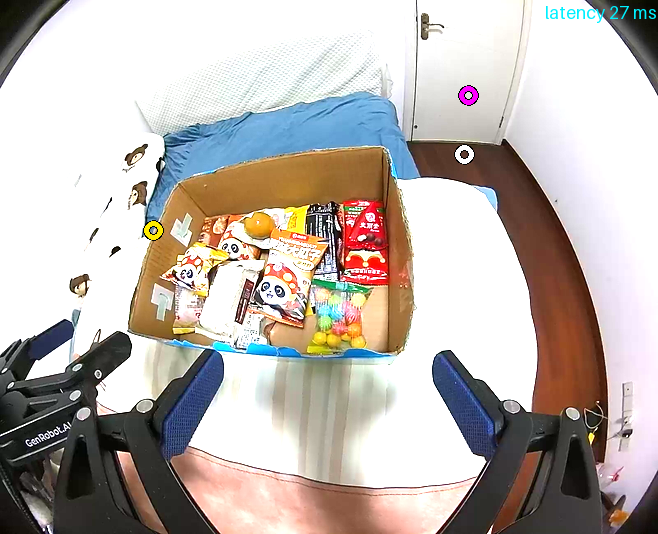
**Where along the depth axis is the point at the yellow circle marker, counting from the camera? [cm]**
96.0

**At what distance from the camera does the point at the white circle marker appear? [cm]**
151.1

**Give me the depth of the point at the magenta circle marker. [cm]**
121.8

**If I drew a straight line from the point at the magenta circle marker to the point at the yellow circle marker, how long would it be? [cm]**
210.3

